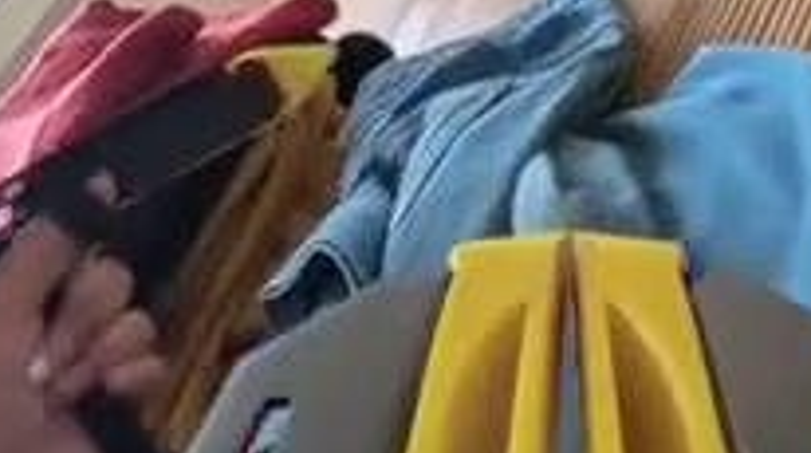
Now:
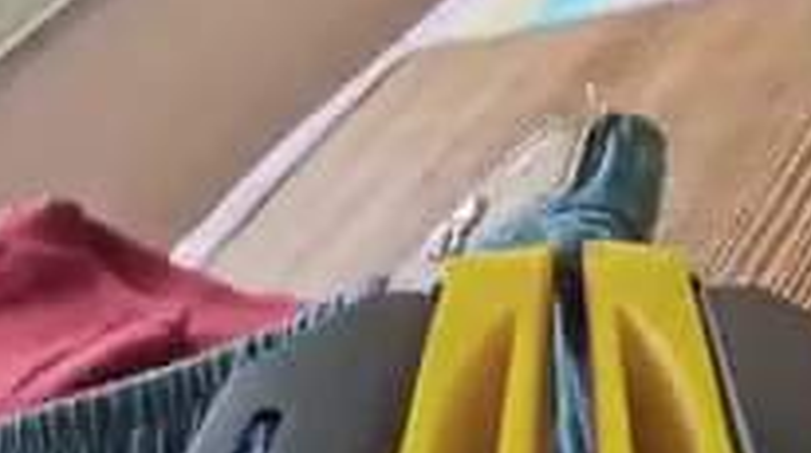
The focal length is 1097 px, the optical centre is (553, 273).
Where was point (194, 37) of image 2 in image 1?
out of view
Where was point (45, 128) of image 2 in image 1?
hidden
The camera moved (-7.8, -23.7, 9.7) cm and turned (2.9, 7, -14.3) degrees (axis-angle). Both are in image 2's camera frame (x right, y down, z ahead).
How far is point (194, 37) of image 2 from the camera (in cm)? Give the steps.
In image 1: out of view, so can't triangulate
Depth ≈ 172.3 cm
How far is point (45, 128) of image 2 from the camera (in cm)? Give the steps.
In image 1: hidden, so can't triangulate
Depth ≈ 158.2 cm
